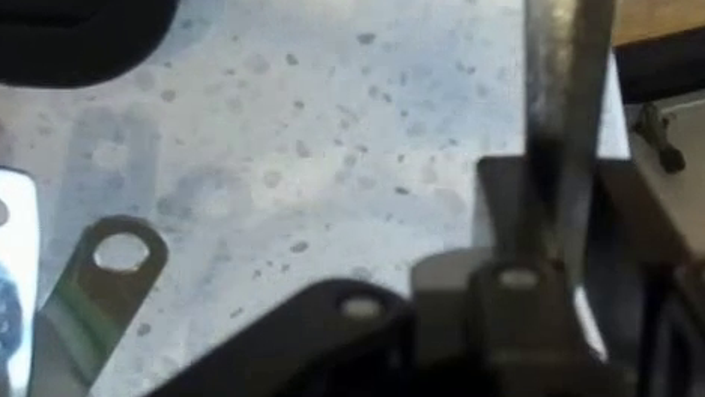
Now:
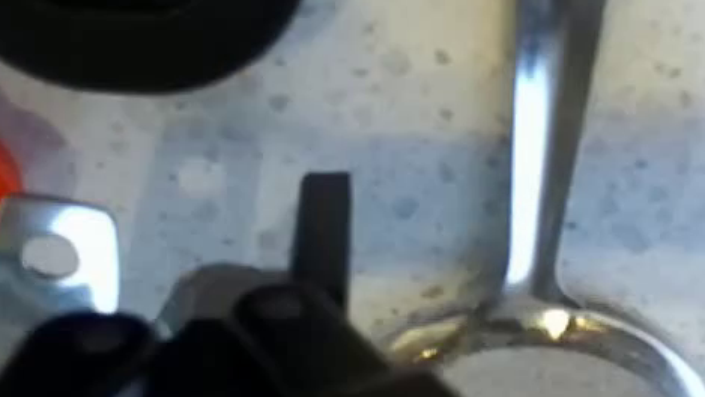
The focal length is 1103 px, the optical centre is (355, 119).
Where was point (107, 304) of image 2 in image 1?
[31, 252]
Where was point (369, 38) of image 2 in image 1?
[235, 45]
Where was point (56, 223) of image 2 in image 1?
out of view
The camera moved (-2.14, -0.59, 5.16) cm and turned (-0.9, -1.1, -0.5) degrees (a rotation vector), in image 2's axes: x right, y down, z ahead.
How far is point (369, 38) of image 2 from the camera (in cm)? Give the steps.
In image 1: (235, 45)
Lens distortion: small
Without the rotation = (235, 45) rotated by (0.9, 1.1, 0.5) degrees = (257, 27)
Shift in x = 257 - 369 = -112 px
Pixels from centre = 257 - 355 = -98 px
Depth = (focal length × move right - pixels from centre × move ahead) / shift = (1103 × (-2.14) - (-98) × 5.16) / (-112) = (-2360.42 - (-505.68)) / (-112) = -1854.74 / (-112) = 16.6 cm
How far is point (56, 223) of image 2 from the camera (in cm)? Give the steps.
In image 1: out of view, so can't triangulate
Depth by eye ≈ 14.7 cm
